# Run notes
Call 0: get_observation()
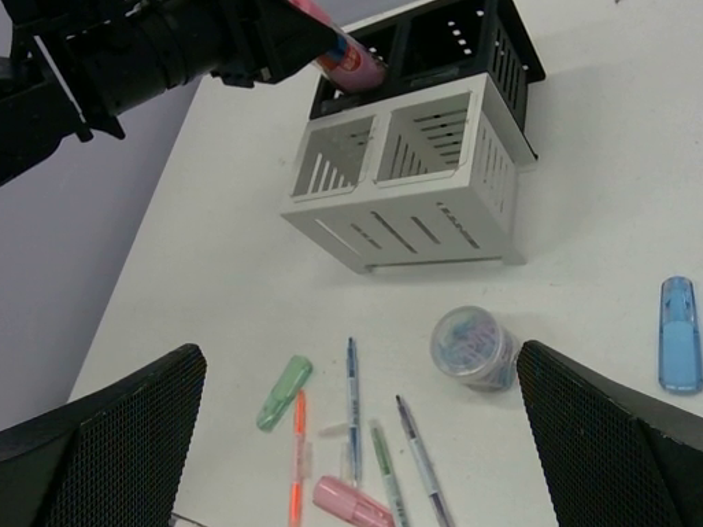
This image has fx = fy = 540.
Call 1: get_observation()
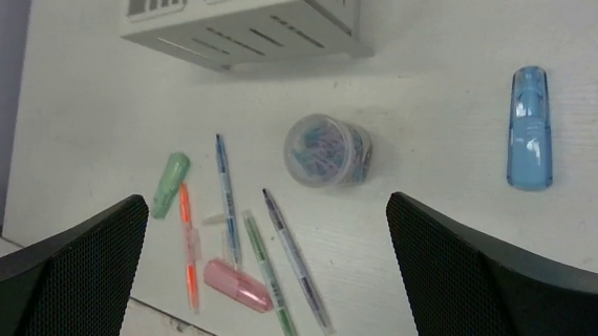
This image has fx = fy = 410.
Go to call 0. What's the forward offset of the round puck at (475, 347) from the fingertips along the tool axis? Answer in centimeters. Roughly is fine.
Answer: 14 centimeters from the fingertips.
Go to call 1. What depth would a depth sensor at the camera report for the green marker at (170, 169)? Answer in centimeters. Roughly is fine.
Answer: Estimated at 48 centimeters.
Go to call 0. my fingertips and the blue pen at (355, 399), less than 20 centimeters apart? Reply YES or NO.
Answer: NO
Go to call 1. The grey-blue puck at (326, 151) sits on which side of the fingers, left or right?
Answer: From what I can see, right.
